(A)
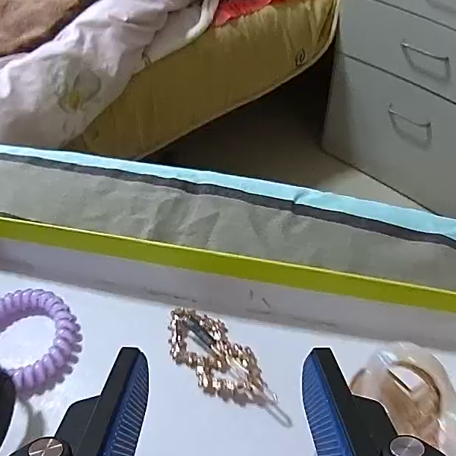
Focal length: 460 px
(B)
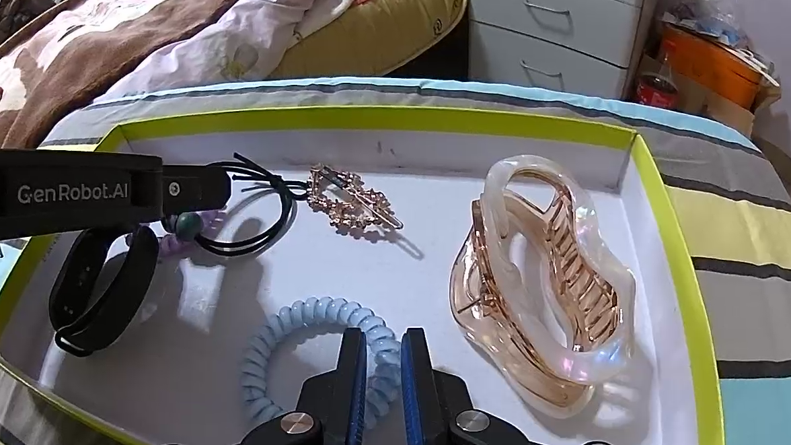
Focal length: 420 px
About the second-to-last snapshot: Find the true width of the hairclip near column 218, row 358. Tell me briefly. I'd say 1.0 in.
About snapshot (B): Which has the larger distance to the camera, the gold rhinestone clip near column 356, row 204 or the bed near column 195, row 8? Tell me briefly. I'd go with the bed.
